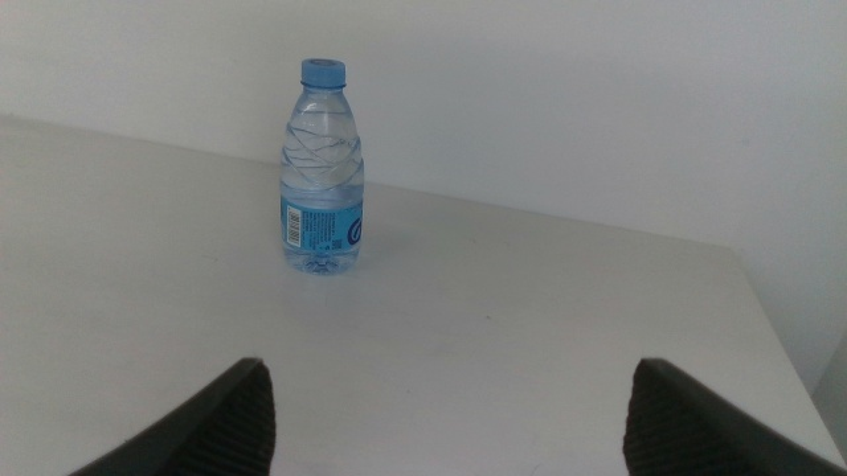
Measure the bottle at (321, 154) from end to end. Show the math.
Actual size ~ 16.5 cm
Endpoints: (321, 60), (321, 274)
Apparent size = 274 - 60 = 214 px
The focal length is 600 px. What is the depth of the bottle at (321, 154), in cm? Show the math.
Depth = focal length * actual size / apparent size = 600 * 16.5 / 214 = 46.3 cm
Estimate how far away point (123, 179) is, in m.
0.598
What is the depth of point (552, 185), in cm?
63.6
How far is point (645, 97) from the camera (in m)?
0.578
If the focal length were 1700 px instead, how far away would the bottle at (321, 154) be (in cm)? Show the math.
Depth = focal length * actual size / apparent size = 1700 * 16.5 / 214 = 131.1 cm
